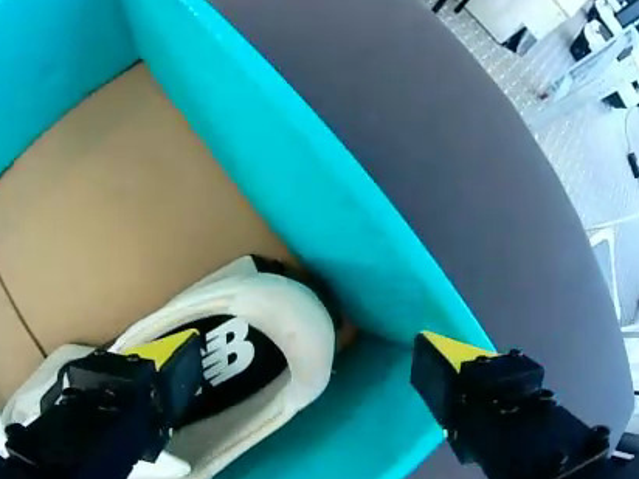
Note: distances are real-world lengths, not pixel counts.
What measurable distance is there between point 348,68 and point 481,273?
0.746ft

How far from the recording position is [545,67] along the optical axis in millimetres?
1586

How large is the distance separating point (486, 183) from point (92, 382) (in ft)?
1.09

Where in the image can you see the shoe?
(273, 379)

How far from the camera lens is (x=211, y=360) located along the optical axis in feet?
0.55

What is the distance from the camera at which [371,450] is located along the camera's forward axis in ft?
0.38

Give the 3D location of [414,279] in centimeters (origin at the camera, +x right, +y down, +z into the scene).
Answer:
(3.4, 1.5, 11.3)

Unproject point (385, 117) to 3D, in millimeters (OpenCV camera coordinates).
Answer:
(60, -109, 275)

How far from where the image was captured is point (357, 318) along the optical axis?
221 mm

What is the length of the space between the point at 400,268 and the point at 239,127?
9.7 centimetres

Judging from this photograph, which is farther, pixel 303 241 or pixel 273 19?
pixel 273 19

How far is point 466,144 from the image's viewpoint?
0.29 metres

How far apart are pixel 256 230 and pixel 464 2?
192.7 centimetres

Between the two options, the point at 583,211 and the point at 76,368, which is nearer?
the point at 76,368

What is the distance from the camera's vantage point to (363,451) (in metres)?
0.12

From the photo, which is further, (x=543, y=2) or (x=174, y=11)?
(x=543, y=2)

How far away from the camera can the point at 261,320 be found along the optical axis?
127mm

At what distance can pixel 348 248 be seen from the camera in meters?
0.14
